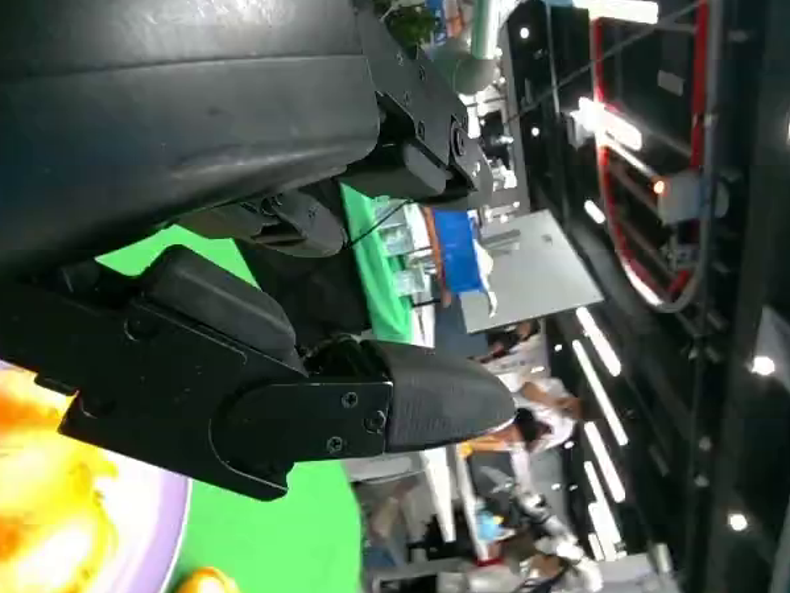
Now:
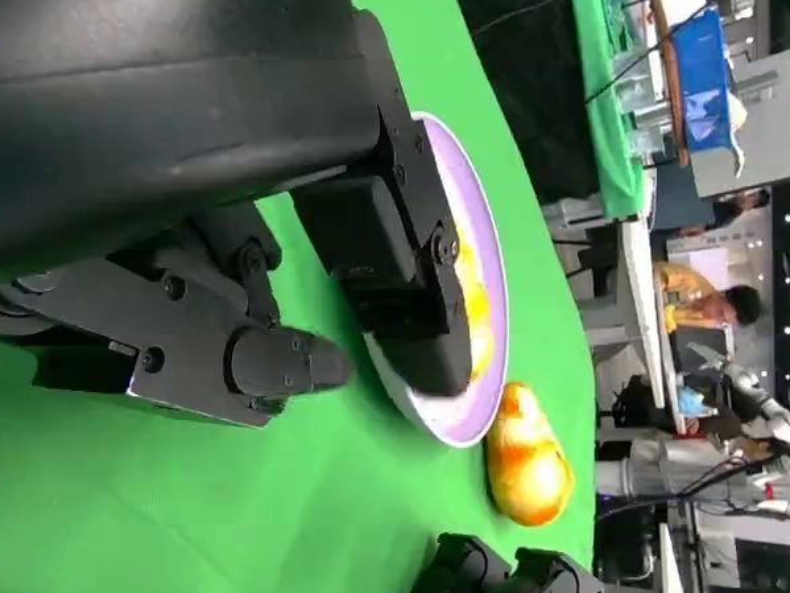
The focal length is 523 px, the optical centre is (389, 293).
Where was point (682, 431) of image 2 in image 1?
[484, 557]
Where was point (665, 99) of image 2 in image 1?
[427, 248]
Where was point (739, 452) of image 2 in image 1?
[534, 572]
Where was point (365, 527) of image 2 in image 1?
out of view
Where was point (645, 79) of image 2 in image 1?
[403, 227]
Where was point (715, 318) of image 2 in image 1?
[504, 441]
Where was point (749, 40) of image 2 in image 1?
[516, 204]
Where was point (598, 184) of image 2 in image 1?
[368, 317]
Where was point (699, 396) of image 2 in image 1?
[496, 519]
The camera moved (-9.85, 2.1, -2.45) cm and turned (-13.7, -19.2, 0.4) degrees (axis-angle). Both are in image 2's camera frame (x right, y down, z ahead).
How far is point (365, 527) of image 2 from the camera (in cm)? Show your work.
In image 1: out of view, so can't triangulate
Estimated depth ≈ 24.3 cm
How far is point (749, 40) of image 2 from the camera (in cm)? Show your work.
In image 1: (516, 204)
Lens distortion: small
Without the rotation = (516, 204) rotated by (13.7, 19.2, -0.4) degrees = (747, 37)
Disparity in y = 37 - 40 = -3 px, too small to triangulate
Estimated depth ≈ 505.1 cm
